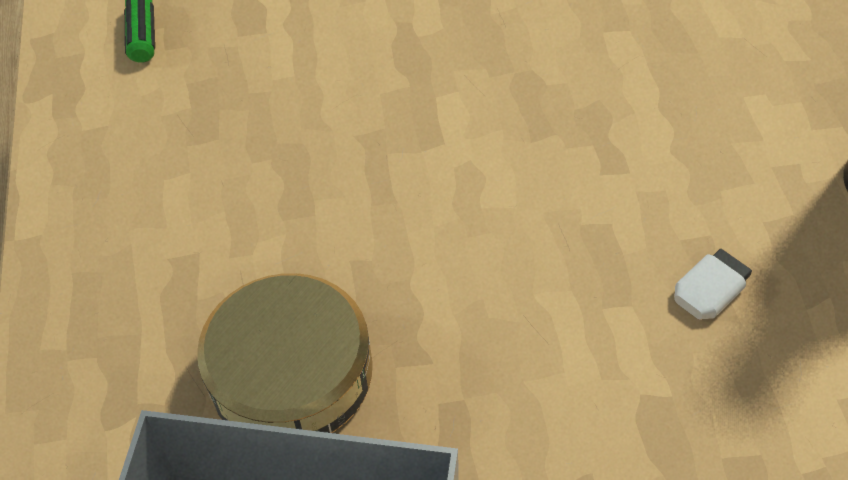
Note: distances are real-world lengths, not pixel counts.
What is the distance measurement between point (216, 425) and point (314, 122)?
24.6cm

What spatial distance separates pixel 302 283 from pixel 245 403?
0.07 m

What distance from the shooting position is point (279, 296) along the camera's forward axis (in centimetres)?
56.4

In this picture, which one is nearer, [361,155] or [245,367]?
[245,367]

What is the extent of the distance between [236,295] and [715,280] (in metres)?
0.25

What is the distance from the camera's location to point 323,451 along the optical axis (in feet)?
1.62

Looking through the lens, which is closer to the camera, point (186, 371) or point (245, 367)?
point (245, 367)

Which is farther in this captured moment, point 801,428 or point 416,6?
point 416,6

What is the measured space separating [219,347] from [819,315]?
31.2cm

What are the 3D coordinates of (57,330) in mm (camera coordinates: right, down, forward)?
(-197, 49, 598)

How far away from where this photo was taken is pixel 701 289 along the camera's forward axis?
586 millimetres

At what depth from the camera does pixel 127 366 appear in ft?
1.91

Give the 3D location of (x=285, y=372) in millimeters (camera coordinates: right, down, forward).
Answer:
(-67, 64, 538)

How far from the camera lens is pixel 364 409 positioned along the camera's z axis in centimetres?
56.4

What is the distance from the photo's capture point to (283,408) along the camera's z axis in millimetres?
526

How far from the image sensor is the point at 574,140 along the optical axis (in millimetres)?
663

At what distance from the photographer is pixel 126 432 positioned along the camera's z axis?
0.56m
